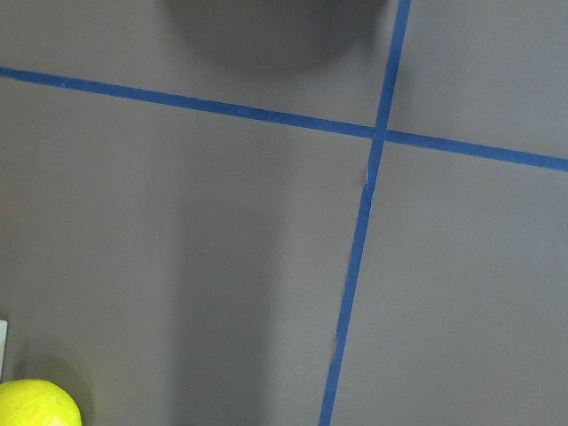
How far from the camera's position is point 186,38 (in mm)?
365

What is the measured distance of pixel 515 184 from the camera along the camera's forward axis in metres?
0.351

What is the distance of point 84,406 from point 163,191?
21.6 cm

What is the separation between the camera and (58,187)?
0.378 meters

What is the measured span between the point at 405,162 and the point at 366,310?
0.439 feet

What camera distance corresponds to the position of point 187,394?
376 mm

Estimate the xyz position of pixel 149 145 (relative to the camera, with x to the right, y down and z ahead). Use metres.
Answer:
(-0.122, -0.059, 0.371)

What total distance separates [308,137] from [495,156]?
161mm

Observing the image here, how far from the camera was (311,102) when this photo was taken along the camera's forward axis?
14.16 inches

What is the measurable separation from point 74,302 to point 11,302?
0.203ft

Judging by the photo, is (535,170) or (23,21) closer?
(535,170)

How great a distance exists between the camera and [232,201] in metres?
0.368

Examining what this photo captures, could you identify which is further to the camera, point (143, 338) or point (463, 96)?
point (143, 338)

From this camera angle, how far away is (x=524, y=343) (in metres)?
0.356

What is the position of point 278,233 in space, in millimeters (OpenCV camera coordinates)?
(-6, 20, 366)

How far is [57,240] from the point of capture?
1.245ft

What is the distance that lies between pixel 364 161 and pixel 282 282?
13.0 centimetres

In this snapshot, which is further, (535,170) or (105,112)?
(105,112)

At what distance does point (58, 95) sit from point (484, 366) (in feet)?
1.485

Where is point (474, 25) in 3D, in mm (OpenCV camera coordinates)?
(161, -159, 348)

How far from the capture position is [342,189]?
0.361 m
